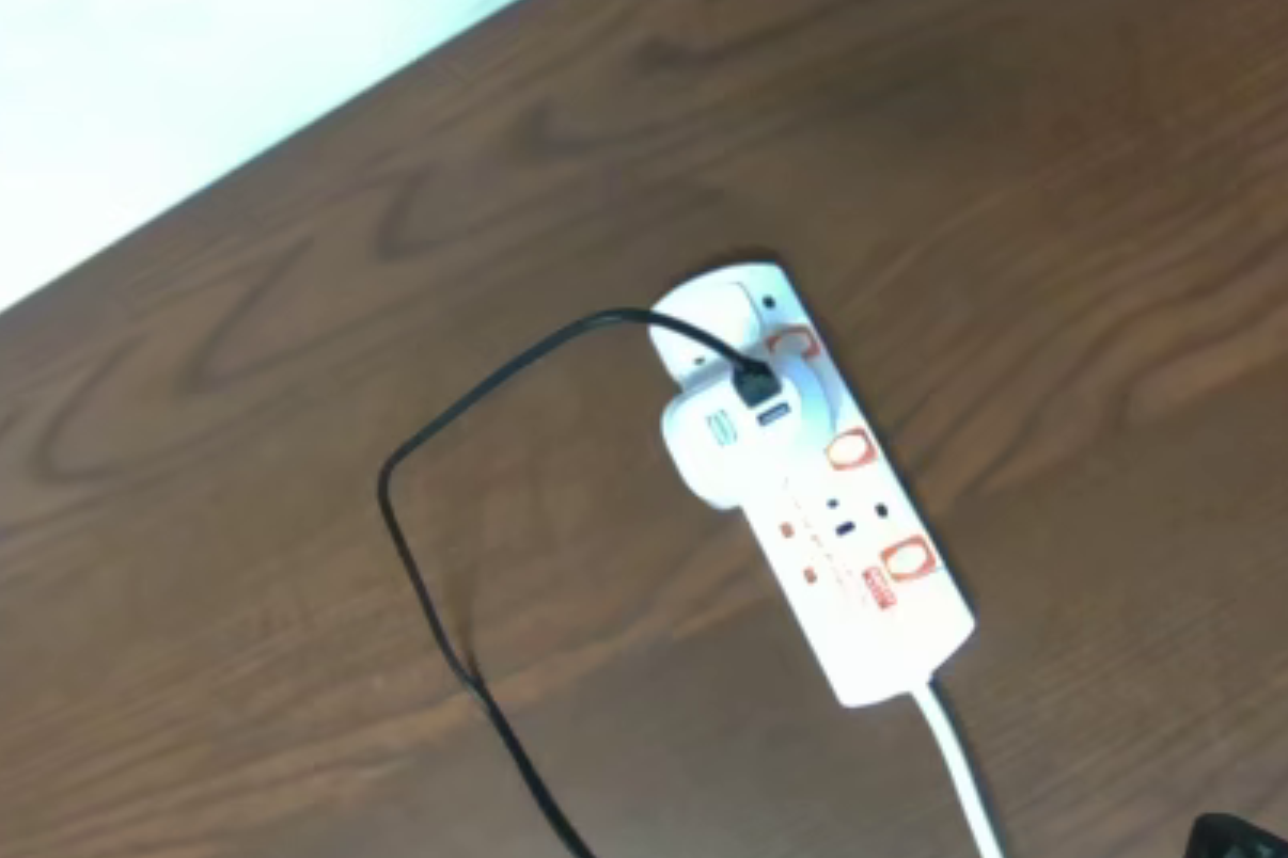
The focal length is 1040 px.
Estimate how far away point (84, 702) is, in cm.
56.1
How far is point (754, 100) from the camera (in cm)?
51.5
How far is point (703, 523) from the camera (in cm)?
48.8
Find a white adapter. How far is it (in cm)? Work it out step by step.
Pixel: (773, 453)
Edges: (686, 286), (909, 693)
Apparent span = sqrt((909 - 686)^2 + (693 - 286)^2) = 464 px
Real span ≈ 20.7 cm
Distance = focal length * real span / apparent span = 1040 * 20.7 / 464 = 46.4 cm
